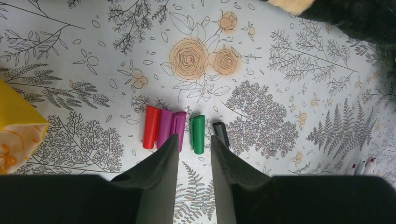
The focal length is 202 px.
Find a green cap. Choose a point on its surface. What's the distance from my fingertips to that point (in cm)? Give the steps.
Where the fingertips would meet: pixel (196, 139), depth: about 14.9 cm
Green cap: pixel (198, 135), depth: about 20.7 cm
Forward = object depth - fingertip depth = 20.7 - 14.9 = 5.8 cm
Right of the fingertips: about 0.1 cm
Down from the fingertips: about 0.3 cm
Distance = sqrt(forward^2 + right^2 + down^2) = sqrt(5.8^2 + 0.1^2 + 0.3^2) = 5.8 cm
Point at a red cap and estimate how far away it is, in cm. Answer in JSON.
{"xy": [151, 127], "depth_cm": 18.6}
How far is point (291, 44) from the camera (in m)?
0.234
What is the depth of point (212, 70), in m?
0.206
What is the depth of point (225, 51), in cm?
20.7
